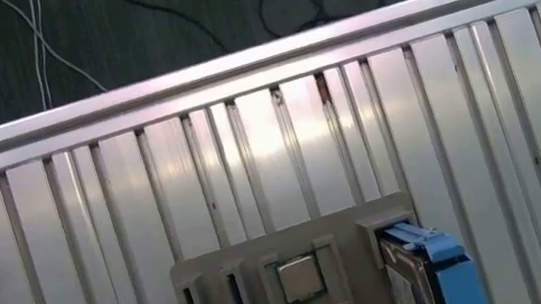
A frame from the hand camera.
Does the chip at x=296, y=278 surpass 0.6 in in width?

yep

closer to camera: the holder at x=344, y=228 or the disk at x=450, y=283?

The disk.

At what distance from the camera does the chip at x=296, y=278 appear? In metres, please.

I'd estimate 0.36 m.

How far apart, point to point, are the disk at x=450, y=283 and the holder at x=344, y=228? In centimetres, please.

Estimated: 16 cm.

